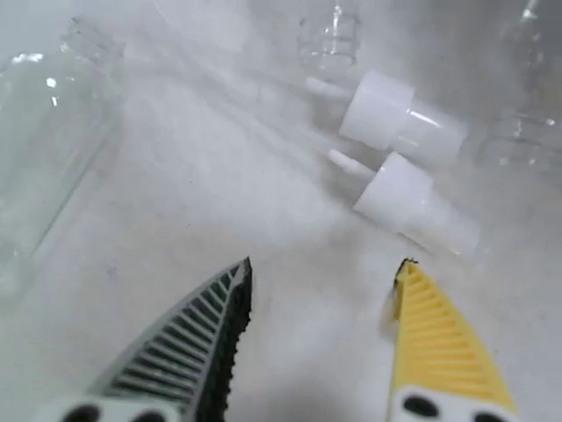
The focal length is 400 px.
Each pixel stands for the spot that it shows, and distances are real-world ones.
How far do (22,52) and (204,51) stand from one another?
0.297ft

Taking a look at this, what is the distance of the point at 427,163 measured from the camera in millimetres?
136

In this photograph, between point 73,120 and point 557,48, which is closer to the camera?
point 557,48

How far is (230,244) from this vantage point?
0.156m

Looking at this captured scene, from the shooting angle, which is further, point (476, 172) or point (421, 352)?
point (476, 172)

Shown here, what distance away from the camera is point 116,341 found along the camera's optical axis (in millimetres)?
172

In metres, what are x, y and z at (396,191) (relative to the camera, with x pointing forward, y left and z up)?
(0.130, -0.037, 0.007)

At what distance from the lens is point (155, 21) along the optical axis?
16.1 cm

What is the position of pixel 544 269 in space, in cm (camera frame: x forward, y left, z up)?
(12.8, -8.4, -1.8)

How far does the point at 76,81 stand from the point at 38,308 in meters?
0.103

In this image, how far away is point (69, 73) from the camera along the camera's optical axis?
0.566ft

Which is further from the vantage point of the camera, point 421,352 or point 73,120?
point 73,120

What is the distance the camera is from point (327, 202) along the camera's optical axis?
0.475ft

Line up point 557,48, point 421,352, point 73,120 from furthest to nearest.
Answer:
1. point 73,120
2. point 557,48
3. point 421,352

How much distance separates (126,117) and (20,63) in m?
0.062

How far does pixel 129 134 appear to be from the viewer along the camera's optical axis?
16.6 centimetres

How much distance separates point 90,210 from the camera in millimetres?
172

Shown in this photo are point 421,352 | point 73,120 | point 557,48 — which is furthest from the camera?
point 73,120

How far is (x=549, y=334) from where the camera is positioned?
0.419 ft

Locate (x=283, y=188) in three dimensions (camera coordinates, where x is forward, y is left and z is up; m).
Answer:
(0.149, 0.000, 0.010)

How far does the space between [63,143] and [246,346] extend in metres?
0.118

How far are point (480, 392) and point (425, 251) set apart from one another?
0.202 ft

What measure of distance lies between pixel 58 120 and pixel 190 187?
0.230 ft
